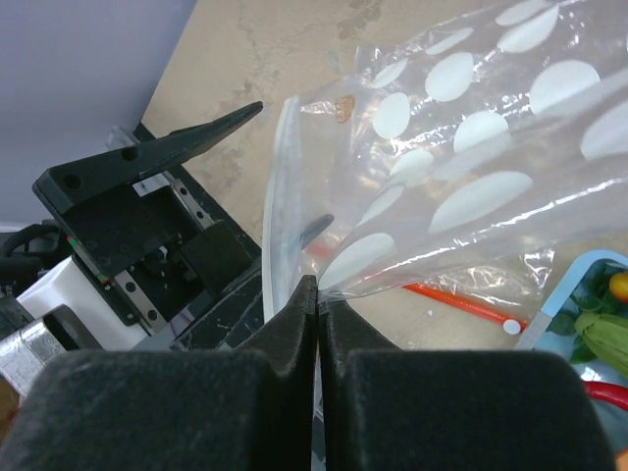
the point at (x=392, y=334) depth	452 mm
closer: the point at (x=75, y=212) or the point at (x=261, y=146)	the point at (x=75, y=212)
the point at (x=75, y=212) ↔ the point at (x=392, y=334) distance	354 mm
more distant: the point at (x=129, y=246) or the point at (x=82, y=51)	the point at (x=82, y=51)
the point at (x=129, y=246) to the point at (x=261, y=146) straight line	360 mm
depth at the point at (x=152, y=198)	246 mm
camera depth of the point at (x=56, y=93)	594 mm
